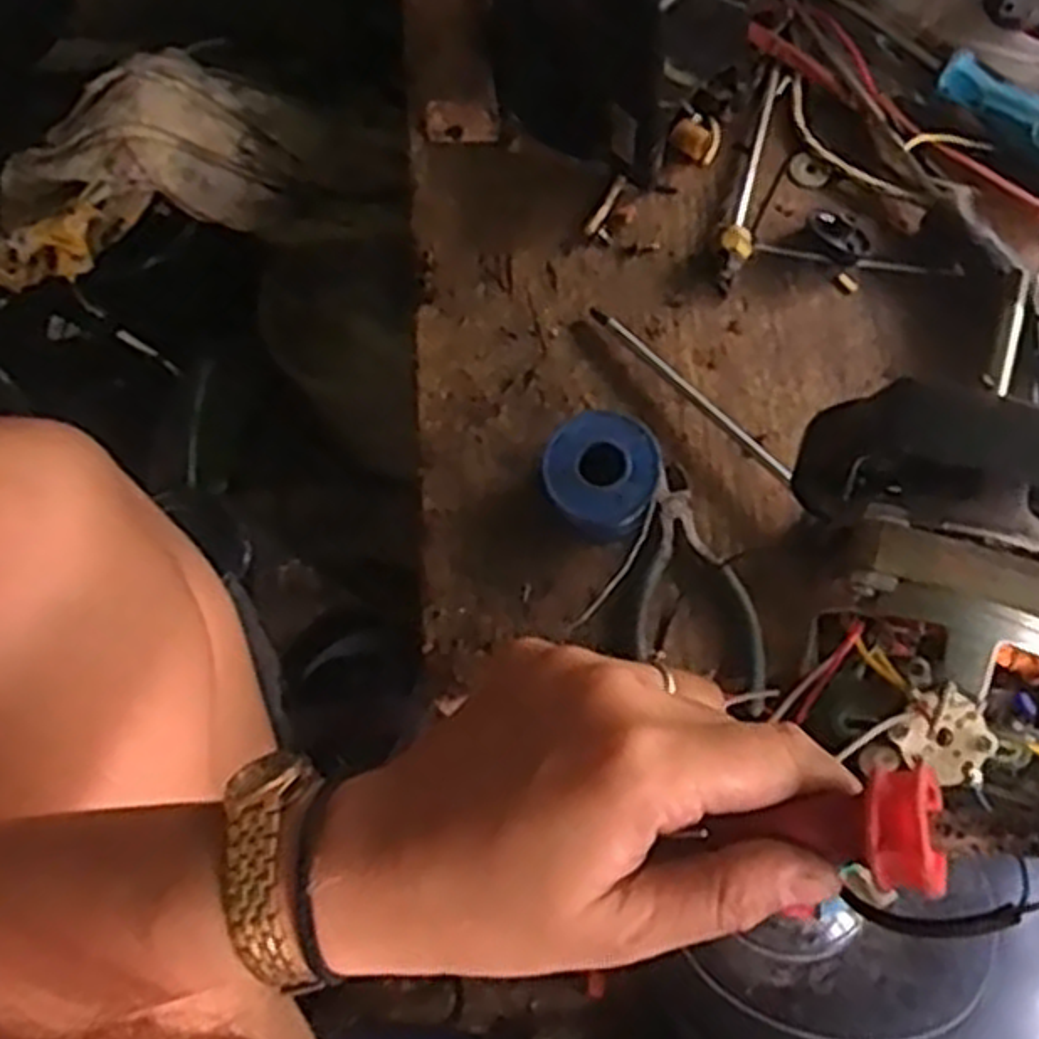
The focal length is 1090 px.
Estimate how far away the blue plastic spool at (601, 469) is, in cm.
51.2
